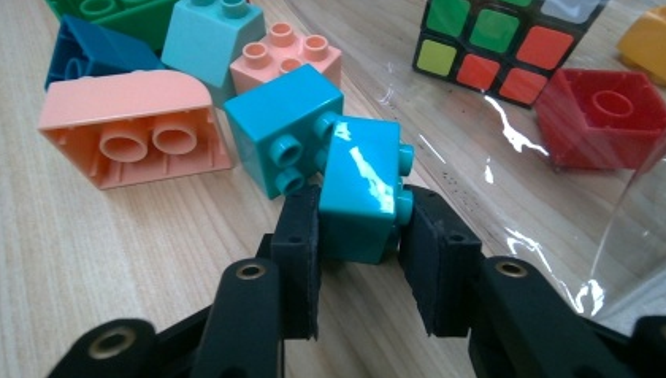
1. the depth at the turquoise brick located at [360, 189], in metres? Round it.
Depth: 0.08m.
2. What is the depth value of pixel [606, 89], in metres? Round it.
The depth is 0.12m.
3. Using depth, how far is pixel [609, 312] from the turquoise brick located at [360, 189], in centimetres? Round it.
Roughly 9cm.
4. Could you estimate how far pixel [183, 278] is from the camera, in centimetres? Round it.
Looks like 10cm.
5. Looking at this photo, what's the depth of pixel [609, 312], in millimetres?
About 100mm from the camera.
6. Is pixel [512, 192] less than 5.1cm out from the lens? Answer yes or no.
No.
